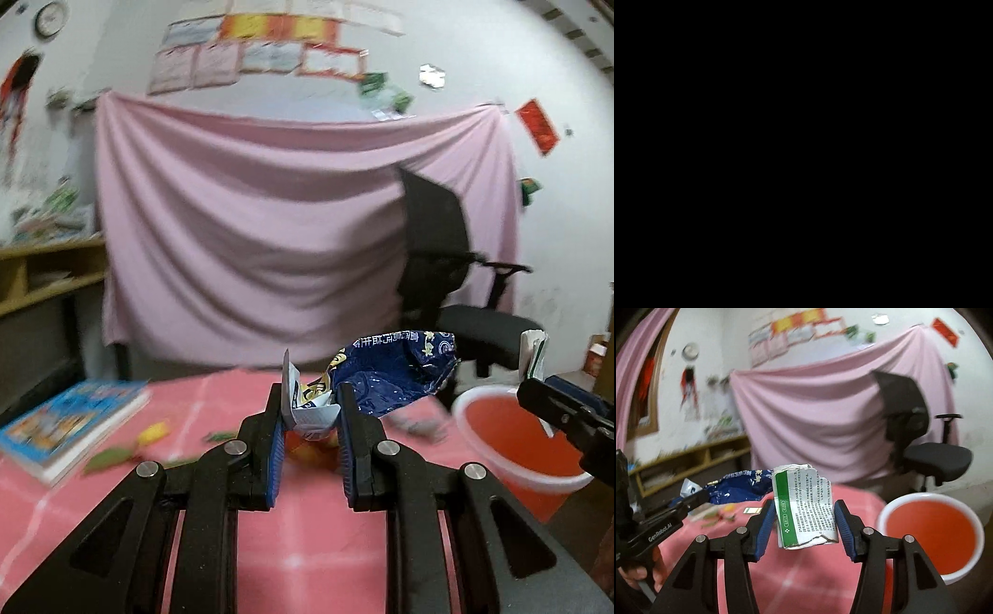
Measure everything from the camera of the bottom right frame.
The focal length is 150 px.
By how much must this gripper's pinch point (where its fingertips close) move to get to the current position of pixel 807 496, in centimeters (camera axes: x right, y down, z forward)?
(0.2, -1.3, -2.1)

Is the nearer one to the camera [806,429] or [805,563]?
[805,563]

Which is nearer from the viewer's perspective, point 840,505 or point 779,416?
point 840,505

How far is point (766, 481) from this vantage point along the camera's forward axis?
164 mm

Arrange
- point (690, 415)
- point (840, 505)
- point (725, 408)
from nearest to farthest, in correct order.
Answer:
1. point (840, 505)
2. point (690, 415)
3. point (725, 408)

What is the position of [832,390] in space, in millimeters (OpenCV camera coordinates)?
(214, -541, 939)

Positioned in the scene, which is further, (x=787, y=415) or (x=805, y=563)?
(x=787, y=415)

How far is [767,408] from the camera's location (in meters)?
1.10

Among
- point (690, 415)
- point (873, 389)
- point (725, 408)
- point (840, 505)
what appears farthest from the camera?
point (725, 408)

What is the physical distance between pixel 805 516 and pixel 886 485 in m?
1.17

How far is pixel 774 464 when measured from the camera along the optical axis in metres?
1.18

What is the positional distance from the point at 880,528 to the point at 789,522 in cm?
21.1

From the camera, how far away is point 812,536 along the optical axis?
94 millimetres

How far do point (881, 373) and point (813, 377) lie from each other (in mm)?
507

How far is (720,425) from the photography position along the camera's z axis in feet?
3.73

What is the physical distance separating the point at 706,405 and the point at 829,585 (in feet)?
5.12

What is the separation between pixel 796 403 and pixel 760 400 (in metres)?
0.32

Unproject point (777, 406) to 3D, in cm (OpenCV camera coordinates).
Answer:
(-20.3, -46.4, 107.1)

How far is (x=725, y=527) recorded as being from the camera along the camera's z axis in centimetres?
27.4

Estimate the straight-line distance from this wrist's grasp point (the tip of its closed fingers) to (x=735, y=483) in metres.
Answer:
0.10

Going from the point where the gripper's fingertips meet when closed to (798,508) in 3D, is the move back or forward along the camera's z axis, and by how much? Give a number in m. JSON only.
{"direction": "back", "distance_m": 0.024}

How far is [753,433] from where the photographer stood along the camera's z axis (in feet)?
3.81

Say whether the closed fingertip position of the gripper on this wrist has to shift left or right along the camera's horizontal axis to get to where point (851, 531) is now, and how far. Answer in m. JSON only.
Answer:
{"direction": "right", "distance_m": 0.027}

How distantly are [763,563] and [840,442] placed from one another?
3.124ft

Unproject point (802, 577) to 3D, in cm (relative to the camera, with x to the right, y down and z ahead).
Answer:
(0.0, 15.0, 15.0)

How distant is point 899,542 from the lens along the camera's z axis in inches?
2.47

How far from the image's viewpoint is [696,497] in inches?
5.32
